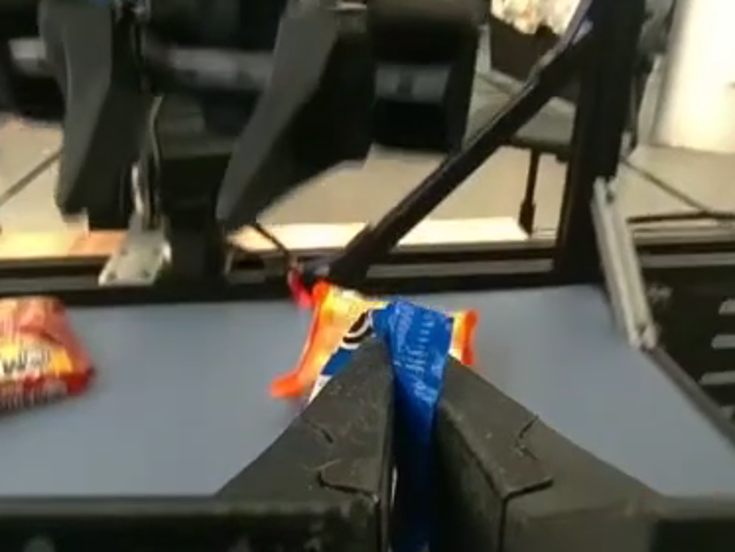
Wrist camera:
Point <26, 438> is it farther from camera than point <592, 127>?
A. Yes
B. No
B
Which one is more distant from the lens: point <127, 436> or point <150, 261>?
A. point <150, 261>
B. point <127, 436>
A
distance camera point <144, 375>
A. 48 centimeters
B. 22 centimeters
A
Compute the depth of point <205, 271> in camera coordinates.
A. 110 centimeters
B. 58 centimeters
B
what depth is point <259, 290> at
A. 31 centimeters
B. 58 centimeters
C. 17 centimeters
B
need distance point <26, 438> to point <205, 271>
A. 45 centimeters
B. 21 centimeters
B
